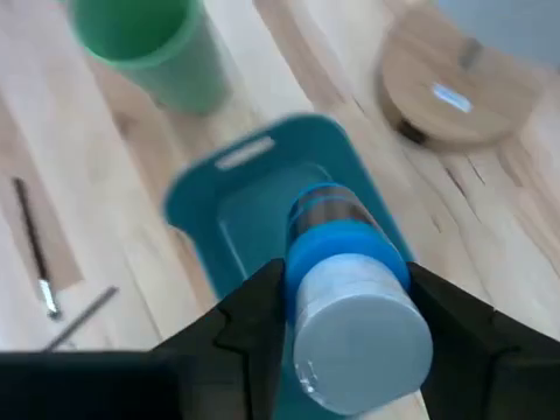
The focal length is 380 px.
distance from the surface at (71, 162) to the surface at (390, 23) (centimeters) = 34
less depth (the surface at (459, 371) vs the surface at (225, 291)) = surface at (459, 371)
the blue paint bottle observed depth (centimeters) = 7
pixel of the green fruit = Can't see any green fruit
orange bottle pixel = No orange bottle in view
